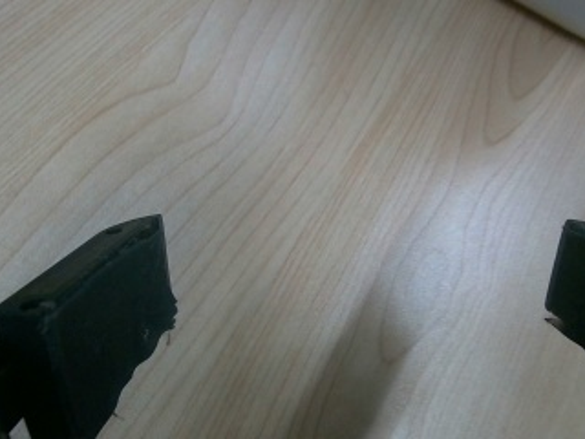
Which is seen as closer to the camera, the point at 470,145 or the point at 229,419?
the point at 229,419

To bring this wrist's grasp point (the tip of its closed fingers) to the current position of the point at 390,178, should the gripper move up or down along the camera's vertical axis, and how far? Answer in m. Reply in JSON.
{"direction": "up", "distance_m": 0.023}

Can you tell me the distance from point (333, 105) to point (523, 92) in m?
0.086

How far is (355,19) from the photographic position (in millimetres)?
171

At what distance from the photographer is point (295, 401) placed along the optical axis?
12.2cm

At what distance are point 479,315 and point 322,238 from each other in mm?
61

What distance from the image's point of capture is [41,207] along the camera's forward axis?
0.443 ft

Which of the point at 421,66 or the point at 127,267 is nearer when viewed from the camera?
the point at 127,267

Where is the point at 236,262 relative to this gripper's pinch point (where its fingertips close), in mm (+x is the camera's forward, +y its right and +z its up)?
(21, -36, -7)

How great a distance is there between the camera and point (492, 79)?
16.7cm

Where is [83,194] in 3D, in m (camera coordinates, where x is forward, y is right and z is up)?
(0.137, -0.070, 0.008)

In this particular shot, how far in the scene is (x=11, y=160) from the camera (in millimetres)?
140

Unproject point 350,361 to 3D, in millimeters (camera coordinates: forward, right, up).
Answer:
(126, 19, -46)

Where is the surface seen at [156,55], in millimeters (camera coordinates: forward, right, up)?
(157, -52, 63)

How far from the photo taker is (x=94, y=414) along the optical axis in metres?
0.068

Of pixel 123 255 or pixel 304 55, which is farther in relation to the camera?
pixel 304 55

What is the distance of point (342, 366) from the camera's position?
0.126m

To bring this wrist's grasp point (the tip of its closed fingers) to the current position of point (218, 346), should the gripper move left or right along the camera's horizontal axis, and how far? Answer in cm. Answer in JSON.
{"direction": "left", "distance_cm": 4.1}

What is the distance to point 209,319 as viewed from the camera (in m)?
0.127

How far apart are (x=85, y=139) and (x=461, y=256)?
0.459 feet

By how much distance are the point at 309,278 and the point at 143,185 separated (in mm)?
65

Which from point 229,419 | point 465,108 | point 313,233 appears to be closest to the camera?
point 229,419

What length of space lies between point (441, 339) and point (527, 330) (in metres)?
0.032

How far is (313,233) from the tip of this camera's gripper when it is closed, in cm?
2.9

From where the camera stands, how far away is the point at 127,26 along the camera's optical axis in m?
0.160

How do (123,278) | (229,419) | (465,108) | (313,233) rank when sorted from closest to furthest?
(123,278), (229,419), (313,233), (465,108)
